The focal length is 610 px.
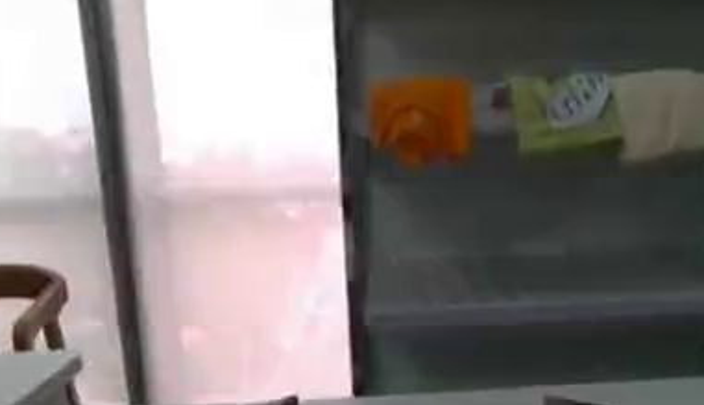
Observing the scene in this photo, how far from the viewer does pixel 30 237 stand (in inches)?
72.03

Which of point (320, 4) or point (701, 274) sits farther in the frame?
point (320, 4)

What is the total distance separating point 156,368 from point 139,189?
1.788ft

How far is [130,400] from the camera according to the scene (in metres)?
1.85

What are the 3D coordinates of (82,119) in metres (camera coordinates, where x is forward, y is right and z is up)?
(1.782, -0.761, 0.232)

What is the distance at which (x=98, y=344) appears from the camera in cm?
185.4

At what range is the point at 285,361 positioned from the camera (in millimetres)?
1805

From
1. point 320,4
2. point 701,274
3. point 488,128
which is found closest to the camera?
point 488,128

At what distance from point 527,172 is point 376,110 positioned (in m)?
0.55

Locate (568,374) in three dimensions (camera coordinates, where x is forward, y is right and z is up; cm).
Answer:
(150.6, 55.6, -44.0)

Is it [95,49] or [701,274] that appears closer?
[701,274]

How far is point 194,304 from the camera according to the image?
181.3cm

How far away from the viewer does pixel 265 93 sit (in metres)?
1.72

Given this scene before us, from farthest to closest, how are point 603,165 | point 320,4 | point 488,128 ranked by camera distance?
point 320,4, point 603,165, point 488,128

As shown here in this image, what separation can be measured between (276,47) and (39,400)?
119.3cm

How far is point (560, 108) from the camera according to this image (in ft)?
3.62

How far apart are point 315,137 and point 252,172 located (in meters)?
0.21

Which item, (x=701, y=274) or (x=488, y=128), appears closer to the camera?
(x=488, y=128)

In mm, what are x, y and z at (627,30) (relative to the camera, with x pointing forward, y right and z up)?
(1489, 674, 418)

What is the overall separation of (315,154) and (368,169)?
0.905 ft

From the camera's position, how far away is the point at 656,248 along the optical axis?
4.930 feet

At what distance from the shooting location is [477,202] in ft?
4.92

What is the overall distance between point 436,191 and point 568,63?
0.45m
